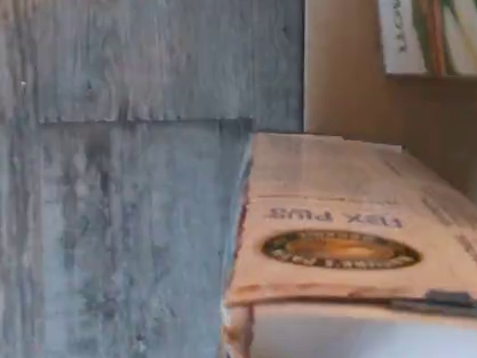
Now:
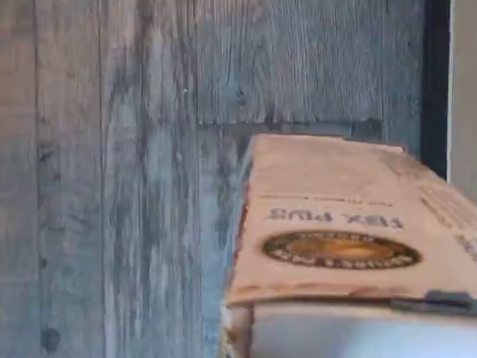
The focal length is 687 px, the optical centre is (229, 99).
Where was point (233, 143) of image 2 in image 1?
[81, 145]
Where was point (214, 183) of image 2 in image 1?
[58, 192]
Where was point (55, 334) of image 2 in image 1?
out of view
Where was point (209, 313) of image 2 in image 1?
[55, 345]
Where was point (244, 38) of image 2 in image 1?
[92, 21]
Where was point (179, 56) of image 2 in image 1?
[15, 43]
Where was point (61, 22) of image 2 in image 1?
out of view
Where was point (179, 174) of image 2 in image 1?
[17, 182]
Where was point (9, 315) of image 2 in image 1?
out of view
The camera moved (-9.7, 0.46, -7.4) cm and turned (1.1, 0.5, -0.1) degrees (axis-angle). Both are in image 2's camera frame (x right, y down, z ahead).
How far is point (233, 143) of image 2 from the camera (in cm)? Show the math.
Same point in image 1: (81, 145)
Lens distortion: small
With the camera's turn undone = (81, 145) rotated by (-1.1, -0.5, 0.1) degrees = (74, 158)
Shift in x = 74 - 233 = -159 px
Pixels from centre = 74 - 229 = -155 px
Depth = (focal length * move right - pixels from centre * move ahead) / shift = (687 * (-9.7) - (-155) * (-7.4)) / (-159) = (-6663.9 - 1147) / (-159) = -7810.9 / (-159) = 49.1 cm
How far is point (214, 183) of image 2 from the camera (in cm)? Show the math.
Same point in image 1: (58, 192)
Lens distortion: small
With the camera's turn undone = (58, 192) rotated by (-1.1, -0.5, 0.1) degrees = (51, 205)
Shift in x = 51 - 214 = -163 px
Pixels from centre = 51 - 229 = -178 px
Depth = (focal length * move right - pixels from centre * move ahead) / shift = (687 * (-9.7) - (-178) * (-7.4)) / (-163) = (-6663.9 - 1317.2) / (-163) = -7981.1 / (-163) = 49.0 cm
